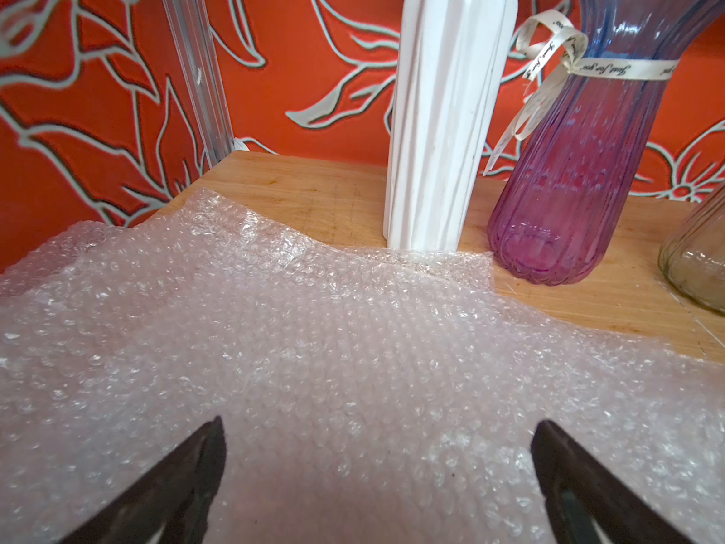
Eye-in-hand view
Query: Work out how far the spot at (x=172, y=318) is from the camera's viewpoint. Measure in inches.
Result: 8.1
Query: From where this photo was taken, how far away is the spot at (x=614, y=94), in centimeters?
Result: 19.0
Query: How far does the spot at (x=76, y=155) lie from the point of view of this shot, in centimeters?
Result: 31.1
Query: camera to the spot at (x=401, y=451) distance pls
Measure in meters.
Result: 0.161
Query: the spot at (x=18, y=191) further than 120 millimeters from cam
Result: Yes
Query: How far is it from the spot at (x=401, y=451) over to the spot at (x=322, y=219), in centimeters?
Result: 24.8
